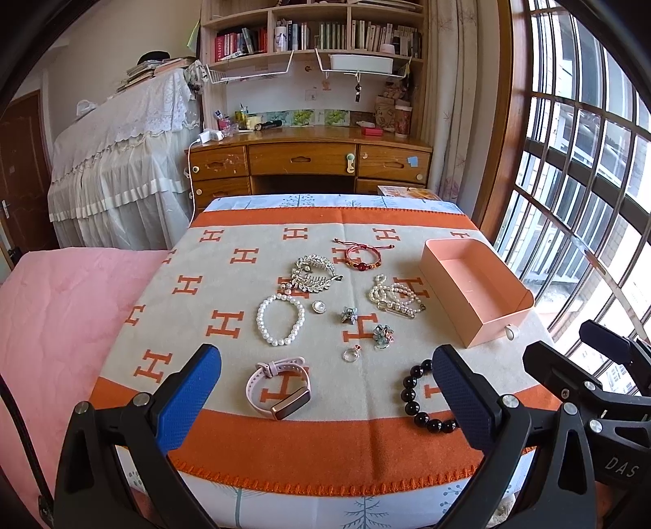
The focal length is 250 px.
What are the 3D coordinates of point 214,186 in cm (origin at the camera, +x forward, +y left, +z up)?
(110.7, 54.7, 44.7)

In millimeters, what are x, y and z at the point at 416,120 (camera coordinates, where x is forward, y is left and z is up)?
(1075, -490, 825)

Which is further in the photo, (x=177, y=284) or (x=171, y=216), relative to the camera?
(x=171, y=216)

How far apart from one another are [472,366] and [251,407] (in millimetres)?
254

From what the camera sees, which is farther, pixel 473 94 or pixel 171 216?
pixel 171 216

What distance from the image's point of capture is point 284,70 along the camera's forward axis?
981 mm

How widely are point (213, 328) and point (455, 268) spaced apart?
386 mm

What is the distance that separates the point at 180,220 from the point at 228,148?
47.9 centimetres

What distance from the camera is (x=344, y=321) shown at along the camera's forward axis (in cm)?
30.8

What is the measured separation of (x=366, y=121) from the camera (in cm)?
131.3

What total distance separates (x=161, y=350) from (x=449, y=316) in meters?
0.39

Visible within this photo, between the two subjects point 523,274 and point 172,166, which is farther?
point 172,166

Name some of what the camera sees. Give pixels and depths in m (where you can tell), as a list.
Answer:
- small ring (350, 354)
- white pearl bracelet (279, 320)
- silver leaf comb (315, 275): 0.376 m
- red cord bracelet (362, 256)
- blanket-covered desk (121, 358): 0.243 m
- pink smartwatch (280, 389): 0.238 m

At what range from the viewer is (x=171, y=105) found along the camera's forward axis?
895 millimetres

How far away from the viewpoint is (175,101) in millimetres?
892

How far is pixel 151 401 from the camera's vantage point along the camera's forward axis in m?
0.06

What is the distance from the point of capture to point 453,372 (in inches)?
3.39

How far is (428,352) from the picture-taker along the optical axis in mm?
269
